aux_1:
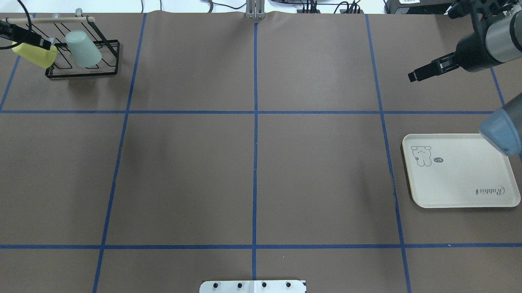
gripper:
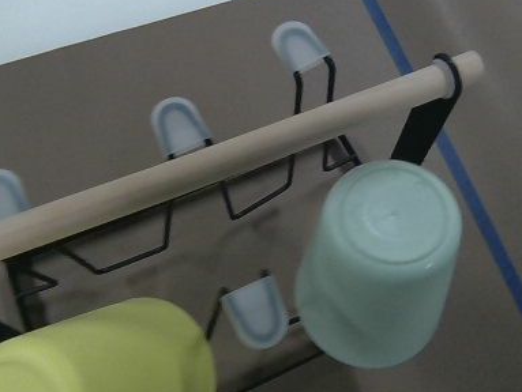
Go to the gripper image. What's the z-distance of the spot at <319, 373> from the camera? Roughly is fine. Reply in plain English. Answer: Measured from the camera, the spot at <319, 373> is 387 mm away.
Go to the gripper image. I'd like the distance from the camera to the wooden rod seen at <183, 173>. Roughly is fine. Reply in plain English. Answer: Relative to the camera, the wooden rod seen at <183, 173> sits at a depth of 236 mm.
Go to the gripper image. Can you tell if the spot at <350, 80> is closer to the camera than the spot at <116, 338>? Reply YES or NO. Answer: NO.
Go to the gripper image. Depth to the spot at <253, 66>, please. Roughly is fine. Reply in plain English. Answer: The z-distance from the camera to the spot at <253, 66> is 465 mm.
